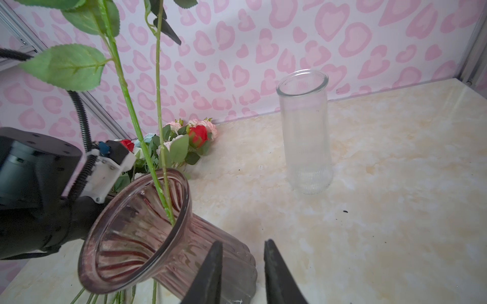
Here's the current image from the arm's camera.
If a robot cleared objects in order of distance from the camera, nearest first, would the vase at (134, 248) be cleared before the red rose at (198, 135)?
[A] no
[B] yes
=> [B] yes
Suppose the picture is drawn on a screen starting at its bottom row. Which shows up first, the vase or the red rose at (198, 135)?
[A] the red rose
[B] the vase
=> [B] the vase
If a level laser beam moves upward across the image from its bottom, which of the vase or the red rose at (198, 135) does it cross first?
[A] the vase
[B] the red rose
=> [A] the vase
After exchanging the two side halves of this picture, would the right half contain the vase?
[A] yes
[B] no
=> [A] yes
